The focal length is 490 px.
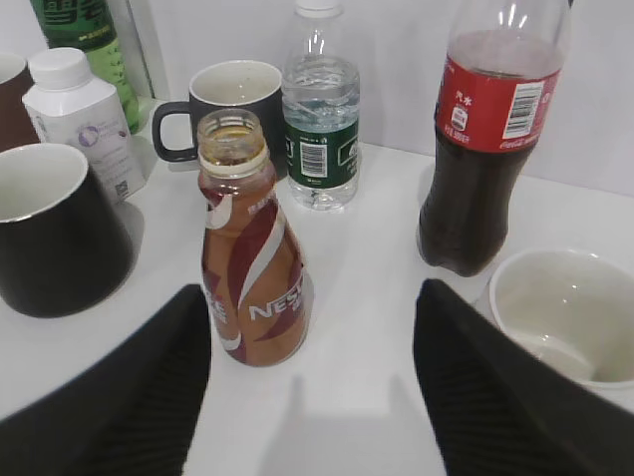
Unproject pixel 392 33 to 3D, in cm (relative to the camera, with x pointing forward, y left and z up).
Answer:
(37.8, -5.9, 16.0)

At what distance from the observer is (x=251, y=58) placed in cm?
45.0

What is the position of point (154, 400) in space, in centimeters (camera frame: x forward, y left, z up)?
(8.4, 2.7, -2.7)

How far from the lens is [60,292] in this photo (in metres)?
0.306

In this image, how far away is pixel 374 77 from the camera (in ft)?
1.350

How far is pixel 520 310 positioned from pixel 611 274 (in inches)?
1.97

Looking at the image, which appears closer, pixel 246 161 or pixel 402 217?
pixel 246 161

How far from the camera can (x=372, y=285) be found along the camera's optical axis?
0.330 metres

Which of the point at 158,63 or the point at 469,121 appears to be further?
the point at 158,63

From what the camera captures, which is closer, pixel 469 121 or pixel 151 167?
pixel 469 121

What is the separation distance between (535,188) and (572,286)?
0.544 ft

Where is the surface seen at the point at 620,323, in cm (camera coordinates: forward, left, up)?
(24.7, -15.1, -4.3)

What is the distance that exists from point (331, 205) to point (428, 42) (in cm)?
14.5

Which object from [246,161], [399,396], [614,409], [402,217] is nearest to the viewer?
[614,409]

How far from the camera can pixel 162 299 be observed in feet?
1.090

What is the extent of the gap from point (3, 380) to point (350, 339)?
0.204m

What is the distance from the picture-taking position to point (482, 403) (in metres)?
0.081

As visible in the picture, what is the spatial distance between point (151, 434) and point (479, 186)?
0.241 meters

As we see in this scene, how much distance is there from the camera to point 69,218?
28.6 centimetres

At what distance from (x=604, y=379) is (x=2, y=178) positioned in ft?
1.241

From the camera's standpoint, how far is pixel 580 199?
387 millimetres

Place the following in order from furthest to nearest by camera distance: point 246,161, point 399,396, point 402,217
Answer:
point 402,217 > point 399,396 > point 246,161

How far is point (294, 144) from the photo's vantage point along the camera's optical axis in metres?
0.364
